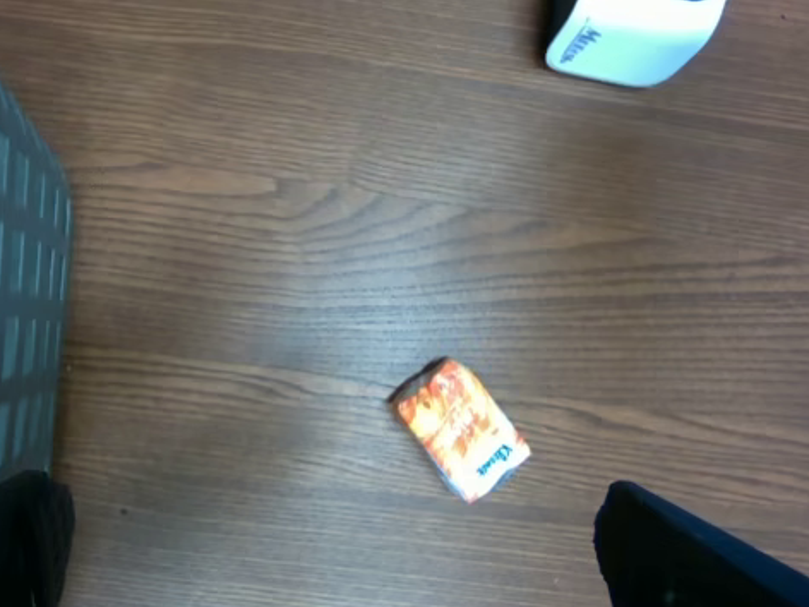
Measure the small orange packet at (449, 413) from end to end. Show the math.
Actual size ≈ 8.2 cm
Opposite edges: (420, 374), (501, 482)
Size in the image = √((501 - 420)² + (482 - 374)²) = 135 px
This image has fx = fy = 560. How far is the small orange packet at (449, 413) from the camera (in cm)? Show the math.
Distance from the camera = focal length × actual size / size in the image = 560 × 8.2 / 135 = 34.0 cm
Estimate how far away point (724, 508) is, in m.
0.378
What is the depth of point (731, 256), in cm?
39.0
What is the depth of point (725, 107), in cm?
39.7
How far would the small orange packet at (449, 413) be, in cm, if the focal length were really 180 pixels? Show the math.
Distance from the camera = focal length × actual size / size in the image = 180 × 8.2 / 135 = 10.9 cm
